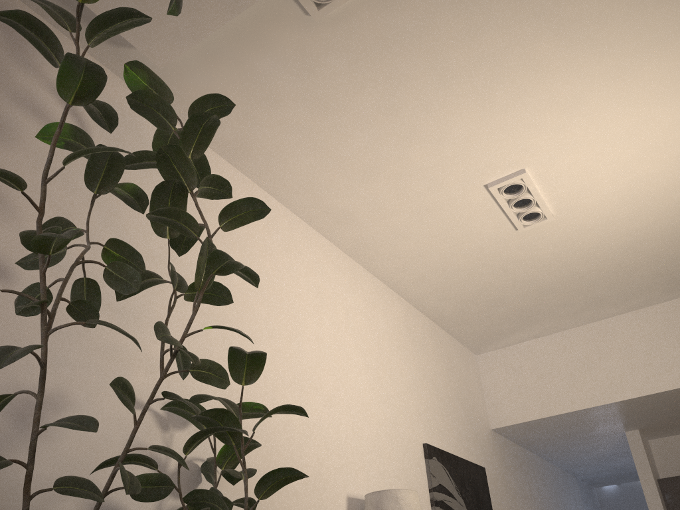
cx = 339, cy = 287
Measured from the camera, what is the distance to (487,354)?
20.9 feet

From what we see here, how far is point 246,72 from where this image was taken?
2968 millimetres

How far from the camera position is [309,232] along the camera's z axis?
410 centimetres

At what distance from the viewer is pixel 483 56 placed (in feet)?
9.75

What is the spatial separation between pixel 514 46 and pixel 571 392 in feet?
12.6

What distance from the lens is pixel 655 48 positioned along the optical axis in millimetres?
2993

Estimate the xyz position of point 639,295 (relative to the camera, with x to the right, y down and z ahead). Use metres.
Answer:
(2.75, 0.07, 5.41)

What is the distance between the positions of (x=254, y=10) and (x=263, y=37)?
14cm

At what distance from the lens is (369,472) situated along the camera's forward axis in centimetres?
375

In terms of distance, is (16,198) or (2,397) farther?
(16,198)

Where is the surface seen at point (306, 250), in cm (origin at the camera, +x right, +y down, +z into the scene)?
(-23, -25, 399)

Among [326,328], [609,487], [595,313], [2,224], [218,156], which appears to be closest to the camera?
[2,224]

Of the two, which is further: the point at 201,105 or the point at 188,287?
the point at 201,105

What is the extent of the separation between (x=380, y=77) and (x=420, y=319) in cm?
275

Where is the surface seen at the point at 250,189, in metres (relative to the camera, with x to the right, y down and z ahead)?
(-0.55, -0.61, 3.64)

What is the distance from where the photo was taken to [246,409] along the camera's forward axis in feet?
8.41

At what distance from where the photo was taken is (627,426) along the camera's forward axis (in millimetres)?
6265

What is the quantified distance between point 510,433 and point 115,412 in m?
4.86

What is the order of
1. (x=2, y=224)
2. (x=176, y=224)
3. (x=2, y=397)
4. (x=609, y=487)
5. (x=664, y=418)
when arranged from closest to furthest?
(x=2, y=397) → (x=176, y=224) → (x=2, y=224) → (x=664, y=418) → (x=609, y=487)

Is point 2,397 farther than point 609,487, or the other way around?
point 609,487

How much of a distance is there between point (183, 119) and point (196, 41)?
63 cm

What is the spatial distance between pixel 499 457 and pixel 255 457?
3790mm

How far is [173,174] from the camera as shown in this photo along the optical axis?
6.86 ft
